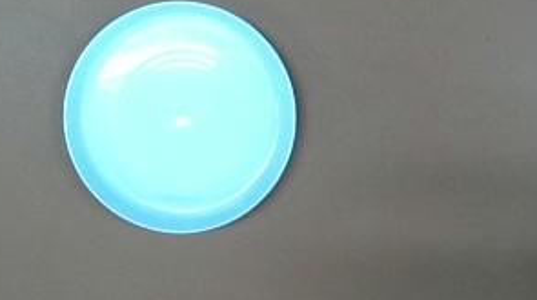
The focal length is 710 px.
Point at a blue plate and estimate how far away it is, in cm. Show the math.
Position in the image: (177, 106)
Endpoints: (64, 117), (295, 117)
Apparent size = 295 − 64 = 231 px
True size ≈ 18.6 cm
Distance from the camera = focal length × true size / apparent size = 710 × 18.6 / 231 = 57.2 cm
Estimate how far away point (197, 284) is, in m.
0.589
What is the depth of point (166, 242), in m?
0.587
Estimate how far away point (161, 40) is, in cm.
57.0
